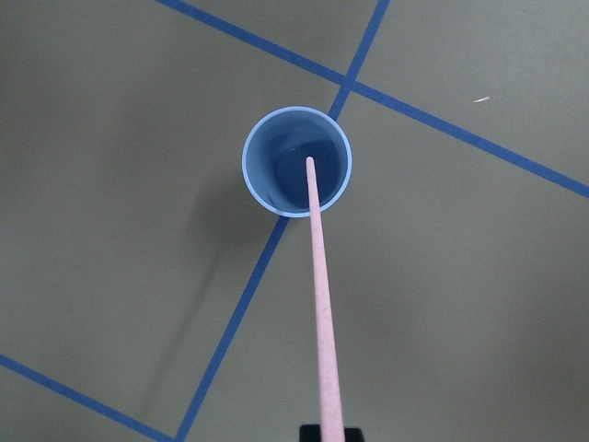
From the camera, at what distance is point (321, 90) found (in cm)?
40.4

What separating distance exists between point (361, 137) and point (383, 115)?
2.9 centimetres

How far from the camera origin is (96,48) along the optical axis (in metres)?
0.413

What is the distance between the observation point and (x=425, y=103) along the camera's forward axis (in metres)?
0.400

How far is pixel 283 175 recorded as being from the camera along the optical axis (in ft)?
1.351

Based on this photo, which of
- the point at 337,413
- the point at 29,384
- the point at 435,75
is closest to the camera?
the point at 337,413

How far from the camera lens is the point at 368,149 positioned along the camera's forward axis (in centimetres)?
40.5

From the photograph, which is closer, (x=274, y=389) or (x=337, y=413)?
(x=337, y=413)

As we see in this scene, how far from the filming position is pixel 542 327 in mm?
404

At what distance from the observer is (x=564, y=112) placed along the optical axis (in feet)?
1.289

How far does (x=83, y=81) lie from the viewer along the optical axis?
416mm

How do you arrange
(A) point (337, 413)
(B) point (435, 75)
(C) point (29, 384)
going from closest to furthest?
(A) point (337, 413) < (B) point (435, 75) < (C) point (29, 384)

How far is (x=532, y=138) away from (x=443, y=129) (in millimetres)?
83

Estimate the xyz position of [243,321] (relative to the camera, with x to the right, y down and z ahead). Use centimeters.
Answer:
(-5.1, 10.1, 42.0)

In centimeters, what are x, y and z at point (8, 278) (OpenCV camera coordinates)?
(-29.1, 6.0, 43.0)

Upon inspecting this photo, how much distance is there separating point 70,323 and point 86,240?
0.283ft

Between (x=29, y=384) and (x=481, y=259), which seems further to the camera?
(x=29, y=384)

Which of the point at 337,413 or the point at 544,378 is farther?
the point at 544,378

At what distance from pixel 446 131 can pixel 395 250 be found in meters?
0.122

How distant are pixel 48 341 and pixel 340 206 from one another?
1.065ft

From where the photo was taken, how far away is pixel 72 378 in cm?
43.2

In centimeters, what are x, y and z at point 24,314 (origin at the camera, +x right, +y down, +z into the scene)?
(-27.5, 9.6, 43.1)

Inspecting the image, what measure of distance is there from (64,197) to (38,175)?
0.035 meters
